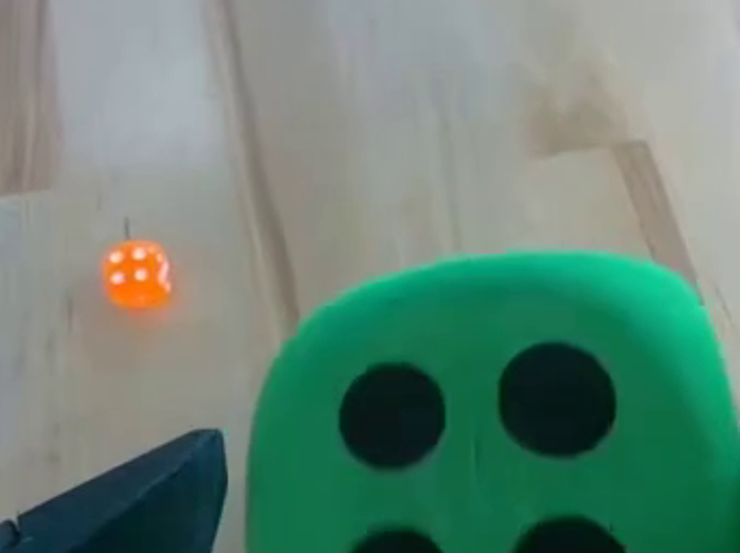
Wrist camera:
Operator: Coming at the orange die at (x=135, y=261) from the side nearest the gripper: is that from the left or right in the image?
Robot: Right.
Operator: Without any mirroring error, which side of the gripper does the orange die at (x=135, y=261) show up on in the camera image, left or right?
Robot: Left.
